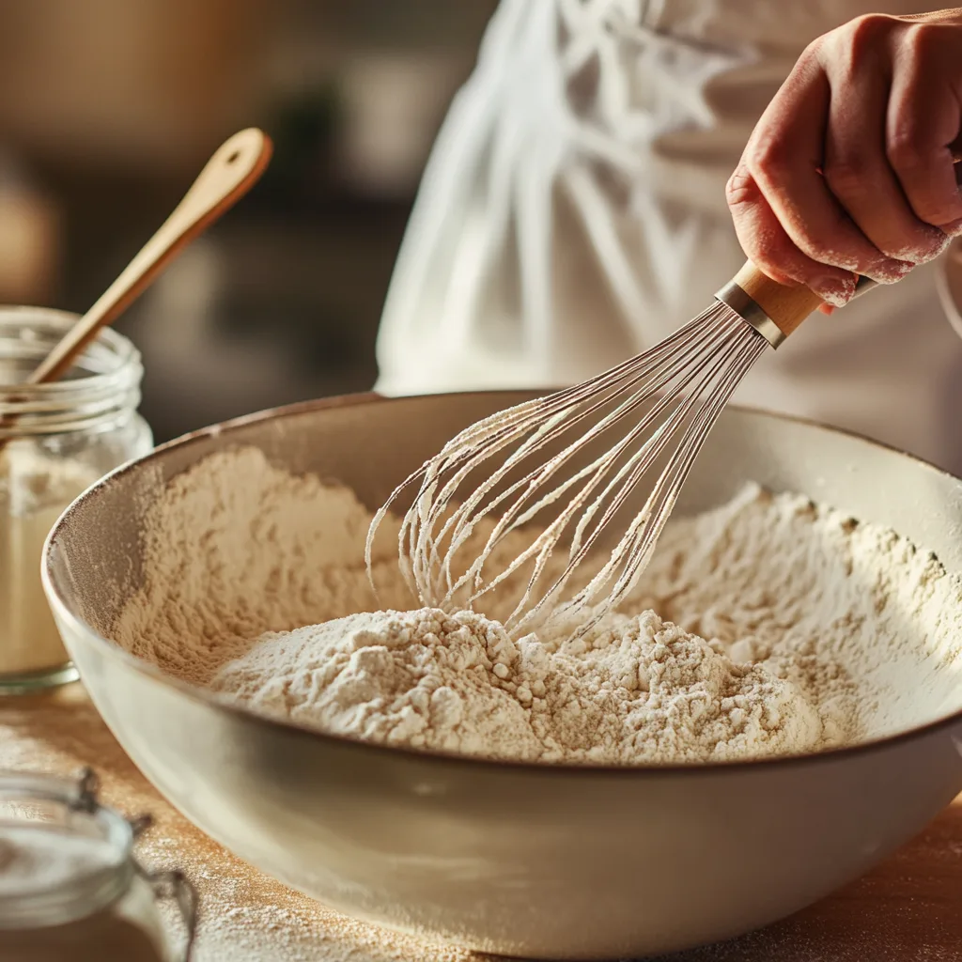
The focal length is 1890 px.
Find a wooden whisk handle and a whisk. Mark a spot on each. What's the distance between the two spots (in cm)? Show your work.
Wooden whisk handle: pixel (777, 298), depth ≈ 61.1 cm
Whisk: pixel (586, 470), depth ≈ 65.6 cm
Difference across the image ≈ 8.1 cm
Depth difference = 65.6 - 61.1 = 4.5 cm
Distance = √(difference across the image² + depth difference²) = √(8.1² + 4.5²) = 9.3 cm
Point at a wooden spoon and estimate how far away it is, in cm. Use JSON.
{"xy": [169, 240], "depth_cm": 72.5}
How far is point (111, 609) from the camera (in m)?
0.62
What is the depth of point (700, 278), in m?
0.81
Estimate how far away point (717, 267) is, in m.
0.81
